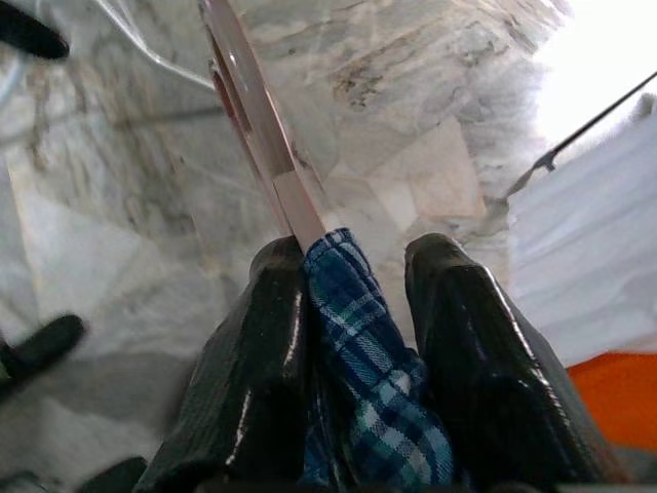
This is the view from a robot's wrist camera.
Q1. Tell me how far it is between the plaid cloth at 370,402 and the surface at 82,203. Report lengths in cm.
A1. 96.5 centimeters.

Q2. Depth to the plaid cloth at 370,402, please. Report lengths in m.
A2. 0.066 meters.

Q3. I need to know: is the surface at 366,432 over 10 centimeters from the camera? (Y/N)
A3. N.

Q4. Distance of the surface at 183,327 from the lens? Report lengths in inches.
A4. 32.0 inches.

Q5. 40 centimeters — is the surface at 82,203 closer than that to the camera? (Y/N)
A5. N.

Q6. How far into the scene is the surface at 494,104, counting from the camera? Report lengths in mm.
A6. 1298 millimeters.

